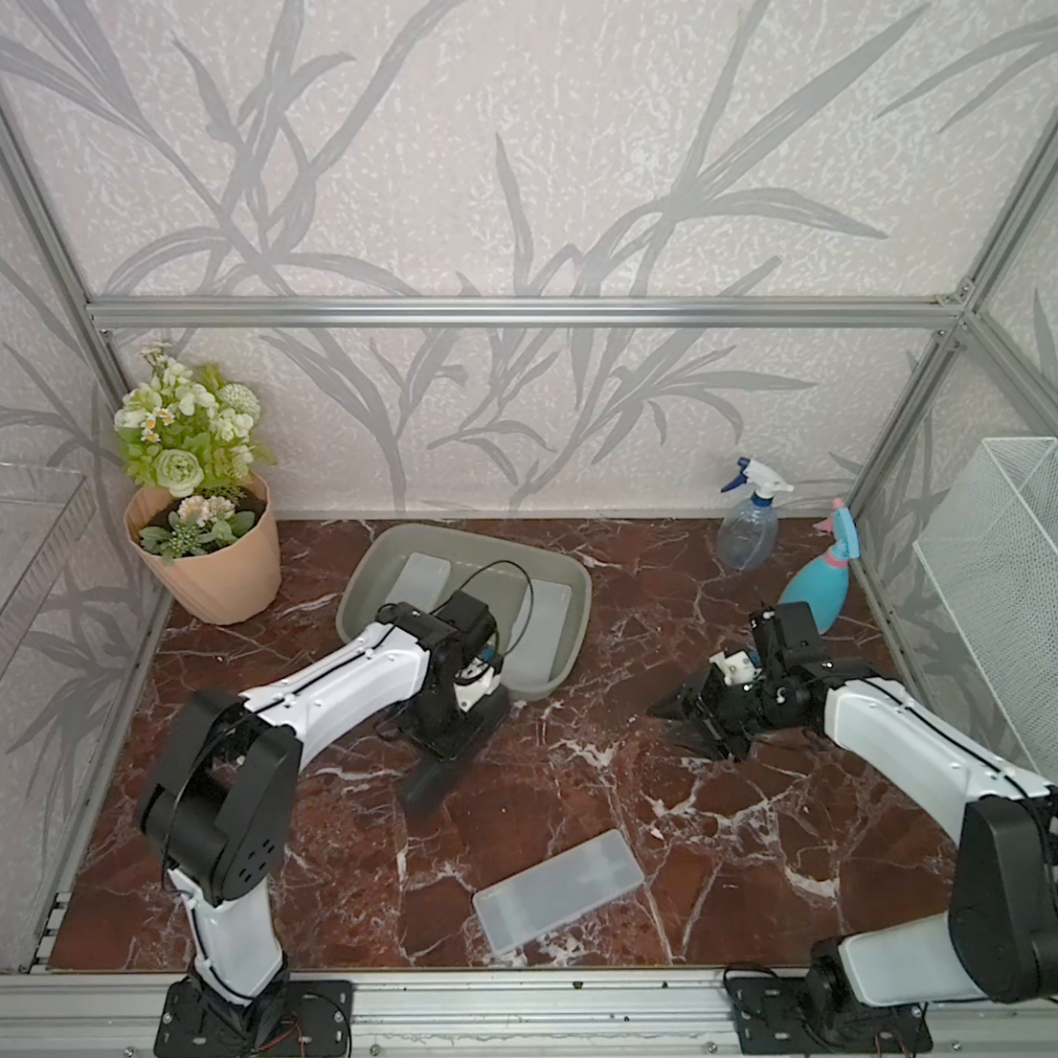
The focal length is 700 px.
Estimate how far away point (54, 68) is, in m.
0.760
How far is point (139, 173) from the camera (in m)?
0.844
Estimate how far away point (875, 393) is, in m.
1.093
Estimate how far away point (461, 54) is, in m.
0.760
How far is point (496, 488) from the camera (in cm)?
123.9
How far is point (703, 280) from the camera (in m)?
0.956
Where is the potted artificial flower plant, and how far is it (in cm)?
(208, 525), 95.7 cm
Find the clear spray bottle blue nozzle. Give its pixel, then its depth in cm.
(748, 534), 116.7 cm
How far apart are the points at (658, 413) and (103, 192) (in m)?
0.812
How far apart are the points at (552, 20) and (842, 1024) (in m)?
1.053
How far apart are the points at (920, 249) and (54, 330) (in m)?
1.137
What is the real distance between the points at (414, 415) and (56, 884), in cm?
80.6
